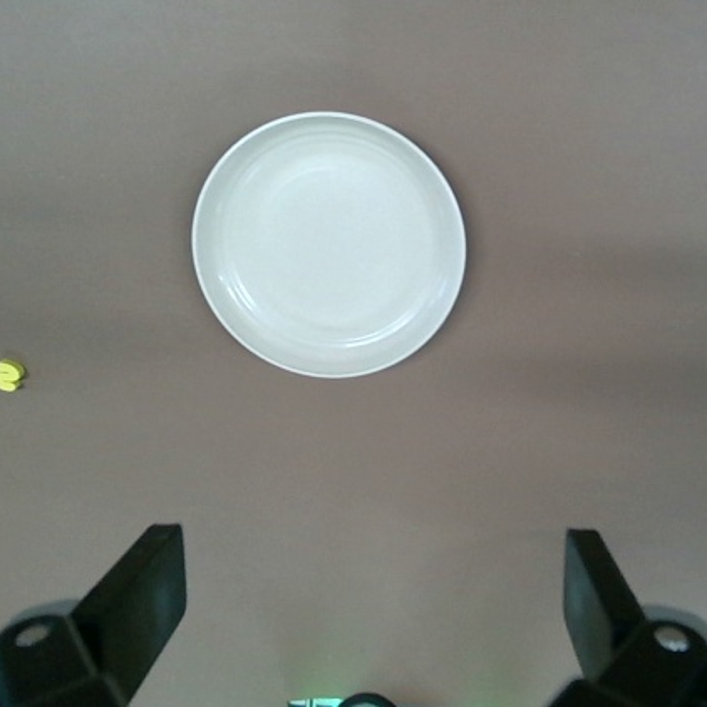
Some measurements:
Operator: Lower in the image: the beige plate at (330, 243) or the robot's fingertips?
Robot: the robot's fingertips
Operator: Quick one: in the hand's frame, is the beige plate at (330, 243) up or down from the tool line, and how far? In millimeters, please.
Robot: up: 69
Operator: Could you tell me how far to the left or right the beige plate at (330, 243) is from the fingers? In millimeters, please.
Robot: left: 56
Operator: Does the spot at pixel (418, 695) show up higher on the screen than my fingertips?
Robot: no
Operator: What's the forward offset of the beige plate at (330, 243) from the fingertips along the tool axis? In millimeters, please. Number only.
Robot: 340
